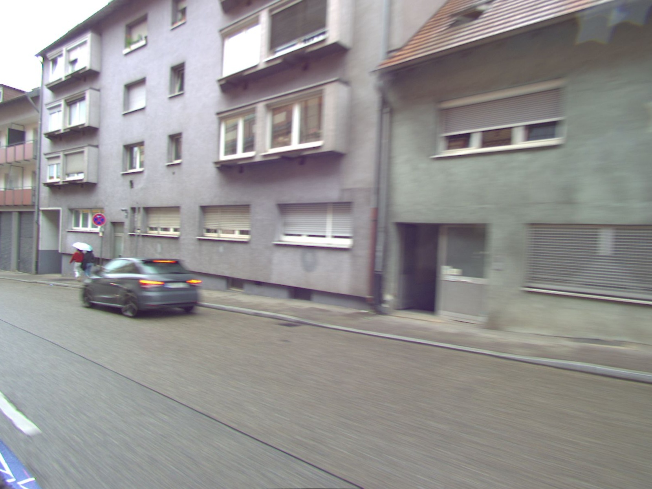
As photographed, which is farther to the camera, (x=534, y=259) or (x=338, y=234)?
(x=338, y=234)

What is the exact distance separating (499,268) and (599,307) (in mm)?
1722

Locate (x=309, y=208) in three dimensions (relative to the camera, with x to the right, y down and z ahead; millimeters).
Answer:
(-468, -1030, 11870)

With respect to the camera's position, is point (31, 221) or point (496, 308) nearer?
point (496, 308)

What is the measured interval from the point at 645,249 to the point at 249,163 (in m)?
10.1

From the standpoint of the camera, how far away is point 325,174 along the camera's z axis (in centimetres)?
1114

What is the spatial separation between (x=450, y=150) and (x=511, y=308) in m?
3.49

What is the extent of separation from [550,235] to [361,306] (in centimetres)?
461

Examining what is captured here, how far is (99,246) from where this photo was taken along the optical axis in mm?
19885

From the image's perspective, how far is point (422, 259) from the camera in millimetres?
11394

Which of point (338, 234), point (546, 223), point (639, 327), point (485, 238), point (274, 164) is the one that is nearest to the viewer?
point (639, 327)

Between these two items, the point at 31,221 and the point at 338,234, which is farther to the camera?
the point at 31,221

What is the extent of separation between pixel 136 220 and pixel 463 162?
14303 mm

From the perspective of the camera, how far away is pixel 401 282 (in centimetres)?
999

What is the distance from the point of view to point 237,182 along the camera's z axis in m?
13.7

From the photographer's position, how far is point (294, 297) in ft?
40.0

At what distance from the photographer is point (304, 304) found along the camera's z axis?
11.0 meters

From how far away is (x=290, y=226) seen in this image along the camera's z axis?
12382 millimetres

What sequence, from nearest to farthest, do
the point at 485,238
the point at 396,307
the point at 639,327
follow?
1. the point at 639,327
2. the point at 485,238
3. the point at 396,307

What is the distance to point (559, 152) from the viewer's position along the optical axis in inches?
294

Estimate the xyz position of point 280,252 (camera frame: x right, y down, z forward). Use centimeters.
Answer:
(-136, 24, 1223)

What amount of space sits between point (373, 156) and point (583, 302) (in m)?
5.40

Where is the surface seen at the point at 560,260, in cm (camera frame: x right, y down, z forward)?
(428, 28, 753)
